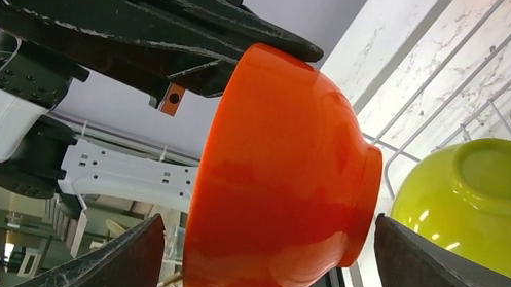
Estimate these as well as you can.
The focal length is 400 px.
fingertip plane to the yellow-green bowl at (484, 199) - 4.7 cm
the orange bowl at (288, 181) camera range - 12.5 cm
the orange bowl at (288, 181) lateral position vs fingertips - 0.6 cm to the right
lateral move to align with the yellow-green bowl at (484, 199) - 11.7 cm to the right
